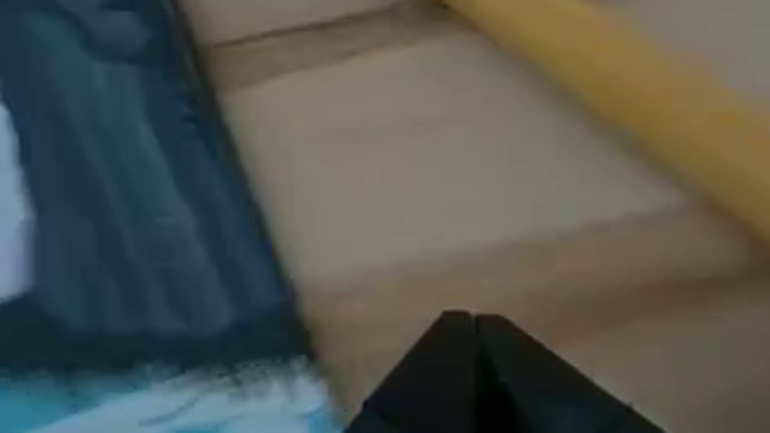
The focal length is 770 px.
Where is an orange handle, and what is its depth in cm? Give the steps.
Pixel: (723, 141)
Edge pixels: (602, 117), (653, 46)
Size in the image = sqrt((653 - 602)^2 + (117 - 46)^2) = 87 px
Real size ≈ 1.6 cm
Distance from the camera = focal length * real size / size in the image = 770 * 1.6 / 87 = 14.2 cm
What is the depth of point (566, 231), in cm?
15.2
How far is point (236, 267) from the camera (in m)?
0.159
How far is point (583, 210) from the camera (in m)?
0.151
